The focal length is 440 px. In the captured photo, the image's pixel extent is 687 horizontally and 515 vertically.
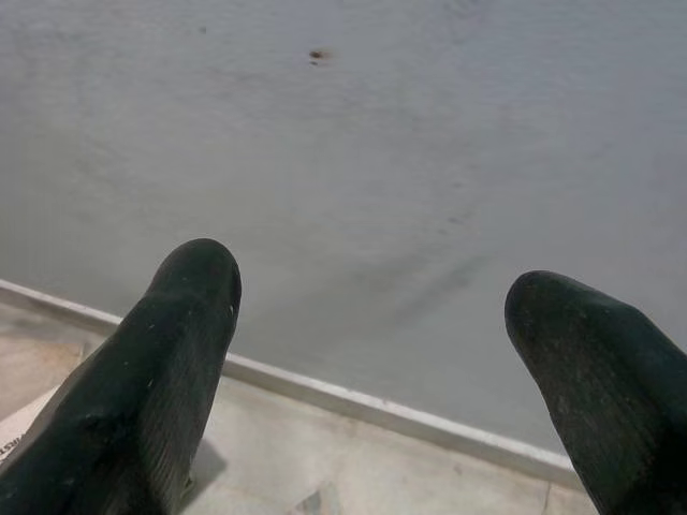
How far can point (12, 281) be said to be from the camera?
2.619 feet

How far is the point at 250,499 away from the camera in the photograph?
0.72 metres

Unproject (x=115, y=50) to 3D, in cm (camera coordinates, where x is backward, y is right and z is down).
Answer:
(-36.9, -20.1, -17.6)

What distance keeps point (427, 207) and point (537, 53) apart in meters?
0.16

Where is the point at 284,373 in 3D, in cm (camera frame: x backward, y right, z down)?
(-76.5, -11.3, 20.7)

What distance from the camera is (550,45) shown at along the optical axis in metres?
0.28

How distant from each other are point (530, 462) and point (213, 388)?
824 millimetres

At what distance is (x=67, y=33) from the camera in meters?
0.37

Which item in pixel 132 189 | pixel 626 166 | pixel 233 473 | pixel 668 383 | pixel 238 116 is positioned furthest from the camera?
pixel 233 473

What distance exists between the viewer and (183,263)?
0.287 ft

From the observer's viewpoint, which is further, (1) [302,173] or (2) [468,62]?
(1) [302,173]

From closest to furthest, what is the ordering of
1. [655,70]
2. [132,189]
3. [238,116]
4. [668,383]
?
[668,383]
[655,70]
[238,116]
[132,189]

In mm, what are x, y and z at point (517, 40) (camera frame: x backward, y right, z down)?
(-285, 111, -143)

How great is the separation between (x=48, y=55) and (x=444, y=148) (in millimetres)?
365

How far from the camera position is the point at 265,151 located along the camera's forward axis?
40.6cm

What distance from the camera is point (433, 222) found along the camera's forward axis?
1.364 ft

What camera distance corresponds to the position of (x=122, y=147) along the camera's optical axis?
1.479ft

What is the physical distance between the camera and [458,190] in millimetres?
382

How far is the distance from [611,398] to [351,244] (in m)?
0.40

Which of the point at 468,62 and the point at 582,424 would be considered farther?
the point at 468,62

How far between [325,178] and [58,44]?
0.26 meters

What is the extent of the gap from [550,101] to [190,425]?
32.2cm

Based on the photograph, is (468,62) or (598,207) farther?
(598,207)
